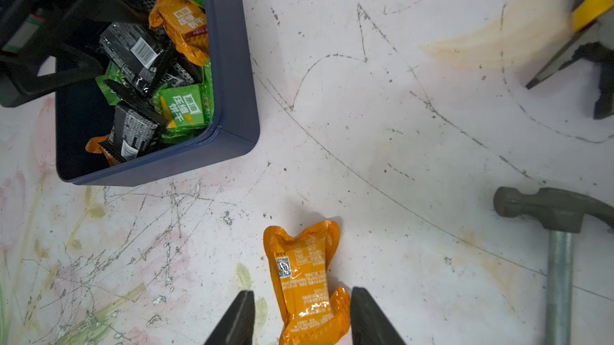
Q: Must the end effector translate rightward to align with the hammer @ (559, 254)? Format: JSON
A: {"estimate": true}
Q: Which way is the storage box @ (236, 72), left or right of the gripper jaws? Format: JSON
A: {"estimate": "left"}
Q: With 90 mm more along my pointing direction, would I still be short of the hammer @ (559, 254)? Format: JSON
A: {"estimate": false}
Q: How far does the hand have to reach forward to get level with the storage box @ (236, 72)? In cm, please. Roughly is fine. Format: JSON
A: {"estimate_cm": 15}
